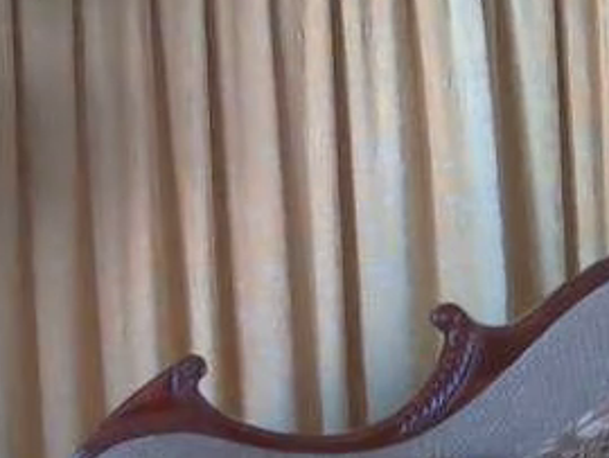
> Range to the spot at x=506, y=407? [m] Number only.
1.89
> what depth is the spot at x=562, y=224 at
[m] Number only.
2.55
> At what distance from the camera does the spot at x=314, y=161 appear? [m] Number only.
2.47
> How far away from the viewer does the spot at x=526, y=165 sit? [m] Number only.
2.54
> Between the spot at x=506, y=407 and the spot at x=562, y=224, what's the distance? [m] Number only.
0.81
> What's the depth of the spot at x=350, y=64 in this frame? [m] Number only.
2.49
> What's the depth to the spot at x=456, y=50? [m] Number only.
2.49
